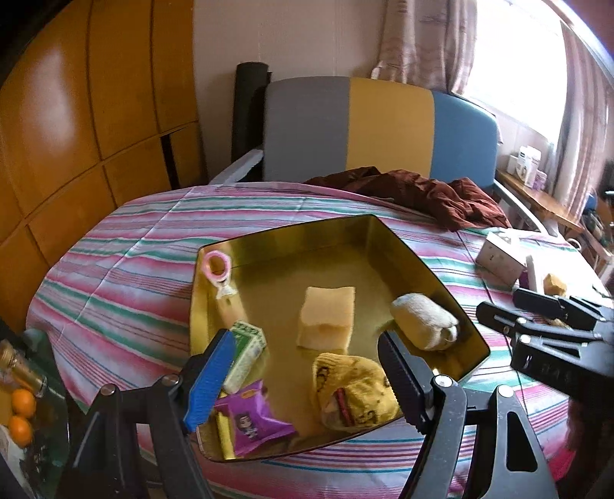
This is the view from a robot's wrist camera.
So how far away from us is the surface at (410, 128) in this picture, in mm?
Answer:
805 mm
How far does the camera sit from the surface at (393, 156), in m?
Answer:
0.878 m
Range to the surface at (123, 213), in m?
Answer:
0.548 m
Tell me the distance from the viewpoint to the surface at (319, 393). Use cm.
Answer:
17.8 cm
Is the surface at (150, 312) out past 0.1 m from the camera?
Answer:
yes
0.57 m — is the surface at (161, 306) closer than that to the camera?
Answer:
yes
